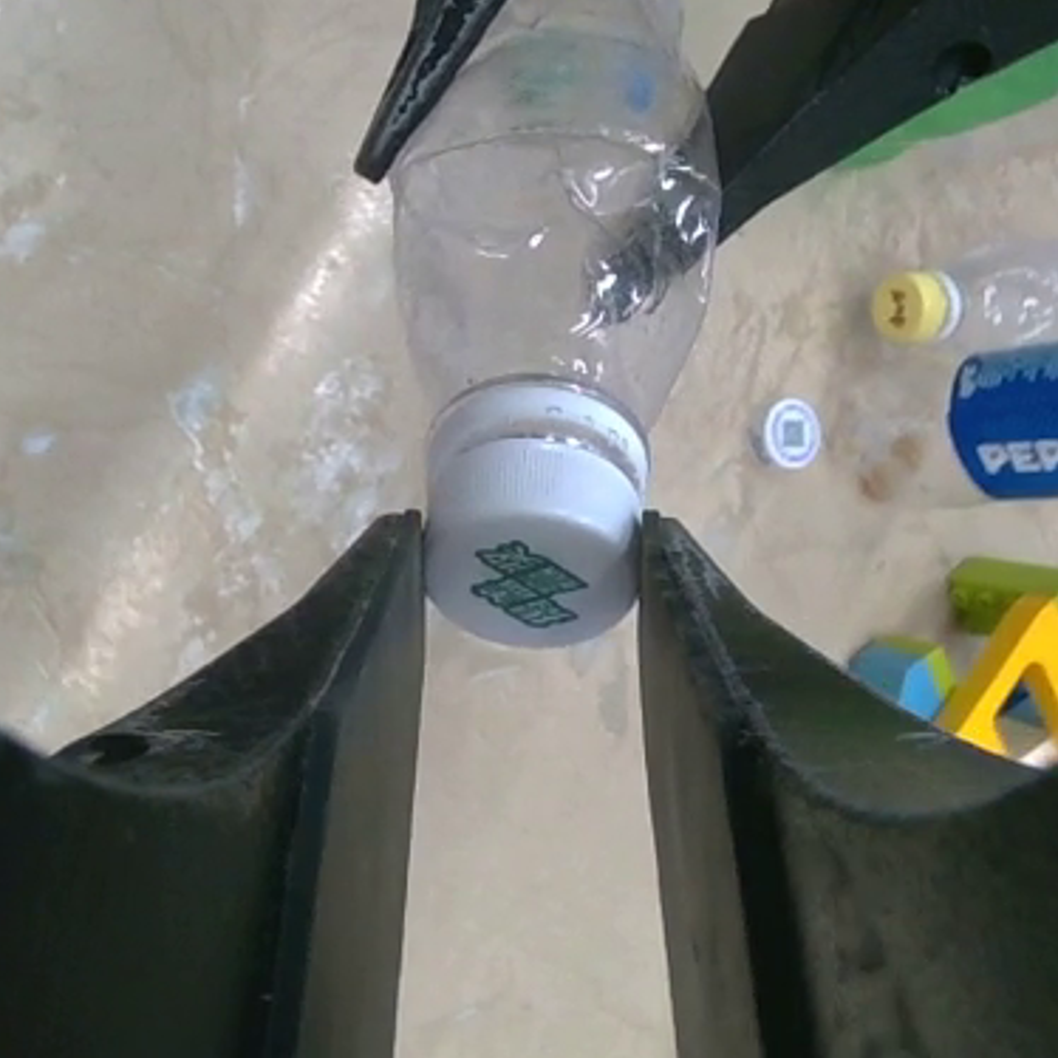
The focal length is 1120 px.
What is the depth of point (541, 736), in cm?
39.9
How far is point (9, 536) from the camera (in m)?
0.320
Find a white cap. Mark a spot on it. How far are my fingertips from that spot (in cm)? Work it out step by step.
Where the fingertips would meet: pixel (532, 544), depth ≈ 14.9 cm
White cap: pixel (536, 465), depth ≈ 14.3 cm
Ahead = object depth - fingertip depth = 14.3 - 14.9 = -0.6 cm
Right of the fingertips ≈ 0.1 cm
Down from the fingertips ≈ -1.1 cm
Total distance = √(ahead² + right² + down²) = √((-0.6)² + 0.1² + (-1.1)²) = 1.3 cm
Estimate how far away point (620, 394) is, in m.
0.158
